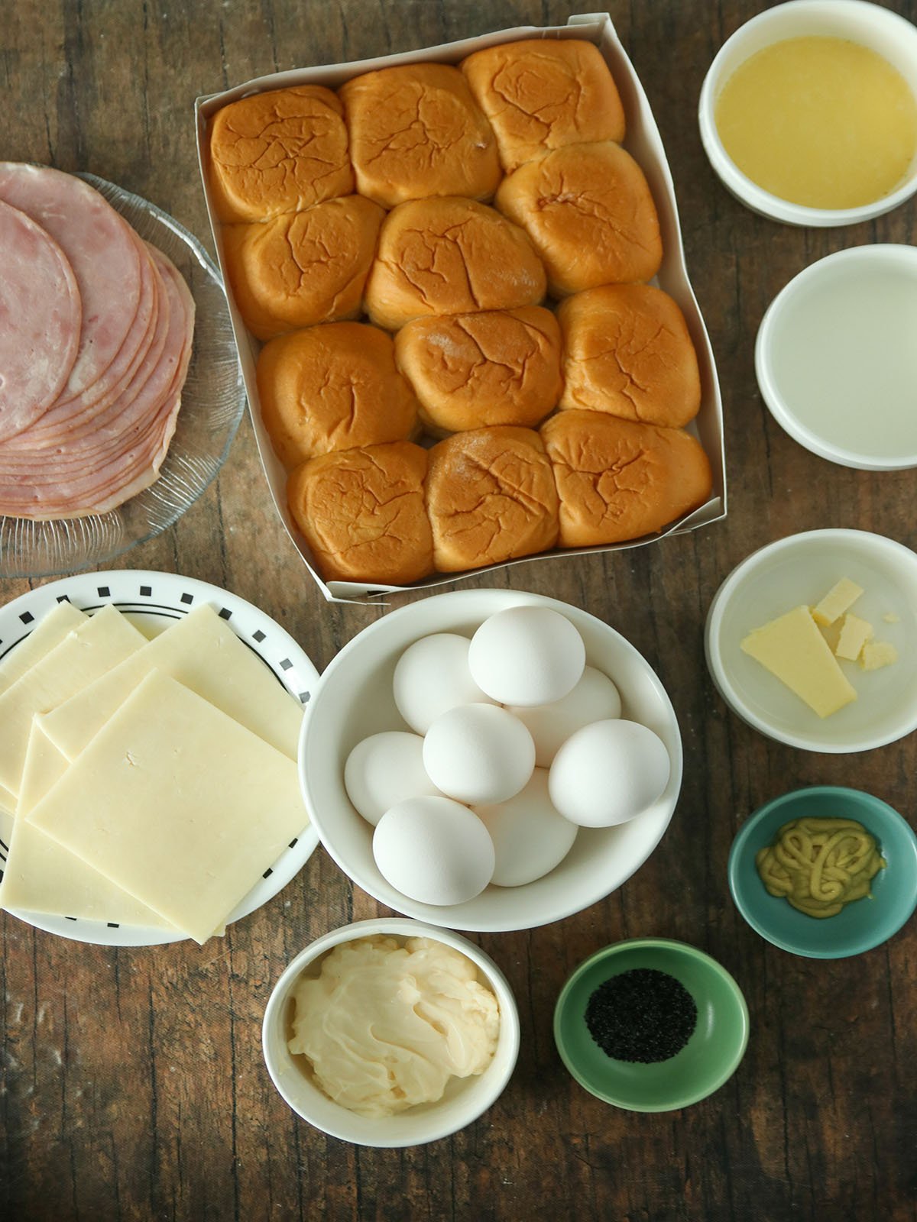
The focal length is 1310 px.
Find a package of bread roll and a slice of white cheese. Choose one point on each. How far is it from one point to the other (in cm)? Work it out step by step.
Package of bread roll: pixel (474, 185), depth ≈ 61.3 cm
Slice of white cheese: pixel (177, 806), depth ≈ 63.7 cm
Difference across the image ≈ 32.7 cm
Depth difference = 63.7 - 61.3 = 2.4 cm
Distance = sqrt(difference across the image^2 + depth difference^2) = sqrt(32.7^2 + 2.4^2) = 32.8 cm
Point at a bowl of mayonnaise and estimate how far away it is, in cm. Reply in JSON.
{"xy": [391, 1032], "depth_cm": 62.6}
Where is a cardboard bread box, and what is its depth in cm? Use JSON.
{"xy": [665, 278], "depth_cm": 63.2}
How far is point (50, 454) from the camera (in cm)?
61.4
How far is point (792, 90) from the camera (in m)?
0.629
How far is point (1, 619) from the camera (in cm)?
64.5
